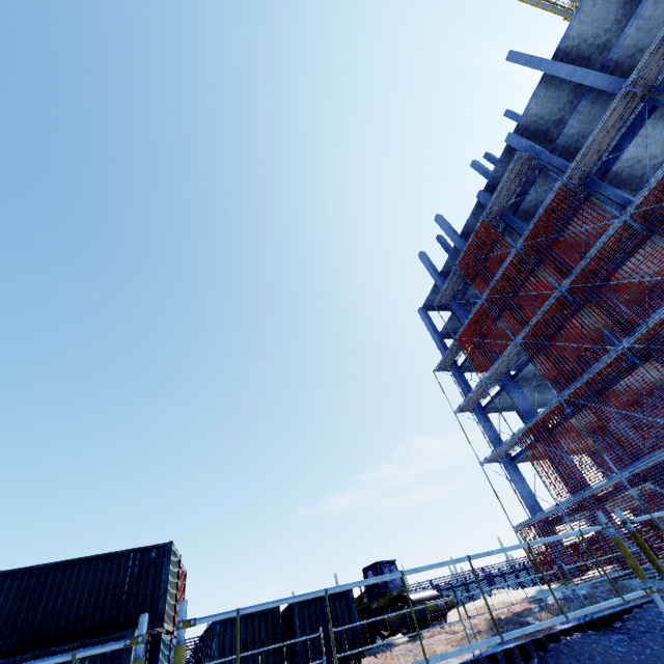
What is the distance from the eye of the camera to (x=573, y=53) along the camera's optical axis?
2002 centimetres

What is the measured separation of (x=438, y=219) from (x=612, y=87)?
48.7 feet

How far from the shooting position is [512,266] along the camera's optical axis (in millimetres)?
20234

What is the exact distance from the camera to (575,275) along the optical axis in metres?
16.5

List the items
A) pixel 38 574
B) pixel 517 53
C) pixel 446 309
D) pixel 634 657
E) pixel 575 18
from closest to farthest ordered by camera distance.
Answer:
1. pixel 634 657
2. pixel 38 574
3. pixel 575 18
4. pixel 517 53
5. pixel 446 309

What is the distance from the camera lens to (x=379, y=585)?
1702 centimetres

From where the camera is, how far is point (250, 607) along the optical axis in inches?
89.7

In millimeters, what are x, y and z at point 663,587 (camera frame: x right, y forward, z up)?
(12504, 12523, -9647)

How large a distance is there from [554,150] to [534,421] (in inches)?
635

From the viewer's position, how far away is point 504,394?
24.2 m

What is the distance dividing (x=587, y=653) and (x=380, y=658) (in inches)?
238

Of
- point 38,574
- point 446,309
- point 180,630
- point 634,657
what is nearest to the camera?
point 180,630

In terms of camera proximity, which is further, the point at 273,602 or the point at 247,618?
the point at 247,618

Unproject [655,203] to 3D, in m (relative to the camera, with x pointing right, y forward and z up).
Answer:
(13.03, 13.39, 5.17)

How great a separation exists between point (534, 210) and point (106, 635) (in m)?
30.7

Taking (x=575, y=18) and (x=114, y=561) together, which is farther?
(x=575, y=18)

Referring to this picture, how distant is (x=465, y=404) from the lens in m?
24.8

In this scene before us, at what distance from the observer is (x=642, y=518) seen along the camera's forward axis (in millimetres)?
3393

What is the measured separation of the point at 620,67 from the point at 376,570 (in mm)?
28985

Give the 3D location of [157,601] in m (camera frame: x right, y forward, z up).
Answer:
(-6.26, 11.89, -9.64)

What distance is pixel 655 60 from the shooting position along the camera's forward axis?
551 inches

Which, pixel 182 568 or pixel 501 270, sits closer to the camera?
pixel 182 568

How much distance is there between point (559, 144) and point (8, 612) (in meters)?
33.0
